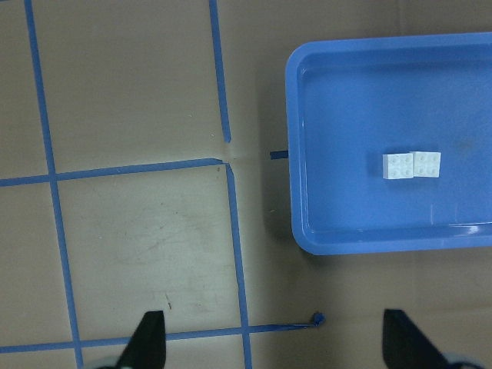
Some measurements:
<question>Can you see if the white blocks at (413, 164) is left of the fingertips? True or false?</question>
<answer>False.</answer>
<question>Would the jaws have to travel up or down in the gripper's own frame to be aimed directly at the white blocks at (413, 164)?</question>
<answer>Up.</answer>
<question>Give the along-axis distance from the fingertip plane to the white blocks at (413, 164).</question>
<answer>30.2 cm.</answer>
